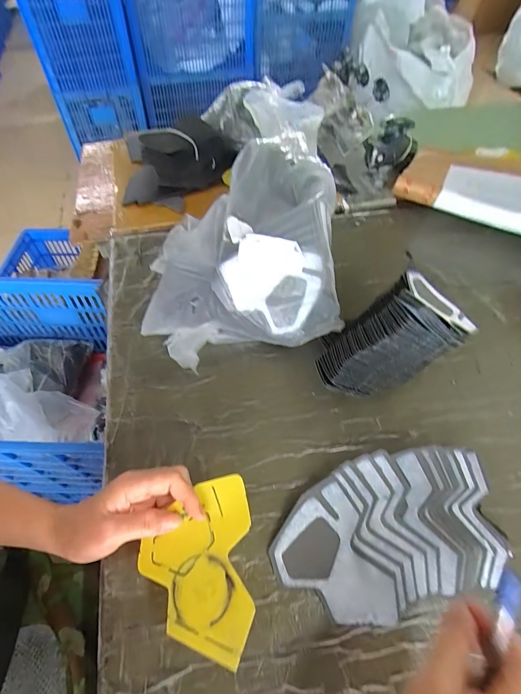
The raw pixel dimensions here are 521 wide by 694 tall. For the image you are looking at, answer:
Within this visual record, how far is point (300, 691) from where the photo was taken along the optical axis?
23.1 cm

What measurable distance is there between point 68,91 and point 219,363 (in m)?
2.418

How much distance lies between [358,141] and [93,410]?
777 millimetres

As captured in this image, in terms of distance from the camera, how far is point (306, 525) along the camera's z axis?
0.983 ft

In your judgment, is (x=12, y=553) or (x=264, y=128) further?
(x=264, y=128)

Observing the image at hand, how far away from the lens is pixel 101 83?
2.201m

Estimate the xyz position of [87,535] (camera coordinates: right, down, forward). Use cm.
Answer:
(-13.5, 14.8, 22.9)

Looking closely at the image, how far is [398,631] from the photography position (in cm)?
26.4

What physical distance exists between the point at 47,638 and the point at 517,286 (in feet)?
2.355

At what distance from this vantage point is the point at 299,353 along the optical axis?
433mm

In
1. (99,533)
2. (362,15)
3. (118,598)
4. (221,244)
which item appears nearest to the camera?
(99,533)

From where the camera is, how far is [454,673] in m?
0.184

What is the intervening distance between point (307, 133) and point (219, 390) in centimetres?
40.1

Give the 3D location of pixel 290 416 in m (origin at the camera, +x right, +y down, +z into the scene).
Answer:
(0.033, 0.086, 0.381)

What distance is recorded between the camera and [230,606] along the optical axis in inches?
8.70

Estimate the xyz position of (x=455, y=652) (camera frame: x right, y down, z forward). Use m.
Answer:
(0.123, 0.196, 0.193)

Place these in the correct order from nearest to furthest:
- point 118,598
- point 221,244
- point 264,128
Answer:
point 118,598
point 221,244
point 264,128

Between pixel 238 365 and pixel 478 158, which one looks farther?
pixel 478 158

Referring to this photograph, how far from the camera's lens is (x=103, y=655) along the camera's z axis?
228 millimetres

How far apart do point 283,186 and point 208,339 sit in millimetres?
204

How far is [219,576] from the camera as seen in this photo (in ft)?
0.766

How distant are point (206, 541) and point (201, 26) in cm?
216.4
